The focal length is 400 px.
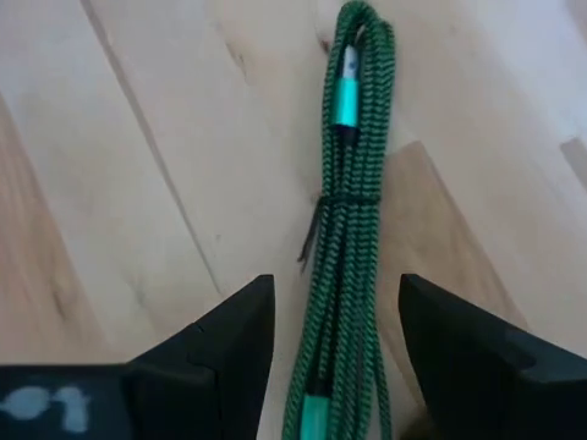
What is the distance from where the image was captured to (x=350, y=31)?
0.136 m

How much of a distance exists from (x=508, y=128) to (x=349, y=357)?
9.8 centimetres

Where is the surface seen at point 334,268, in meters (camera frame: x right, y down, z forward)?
(0.013, 0.015, 0.126)

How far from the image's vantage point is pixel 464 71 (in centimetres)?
14.4

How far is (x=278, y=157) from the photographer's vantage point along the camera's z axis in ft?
0.468

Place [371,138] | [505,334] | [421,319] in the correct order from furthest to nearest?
[371,138] → [421,319] → [505,334]

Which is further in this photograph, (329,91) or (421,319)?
(329,91)

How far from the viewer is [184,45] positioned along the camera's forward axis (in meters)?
0.151

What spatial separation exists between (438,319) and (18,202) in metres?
0.147

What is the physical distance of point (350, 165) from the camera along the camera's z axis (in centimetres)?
12.9

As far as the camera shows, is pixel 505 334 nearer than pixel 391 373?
Yes

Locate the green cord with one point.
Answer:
(345,220)

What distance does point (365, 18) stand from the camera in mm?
136

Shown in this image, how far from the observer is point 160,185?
0.143 metres

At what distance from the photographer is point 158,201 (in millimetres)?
143

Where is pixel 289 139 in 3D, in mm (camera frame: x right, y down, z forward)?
(-1, -29, 143)

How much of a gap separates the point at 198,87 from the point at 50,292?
90 millimetres

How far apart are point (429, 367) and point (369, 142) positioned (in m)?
0.073
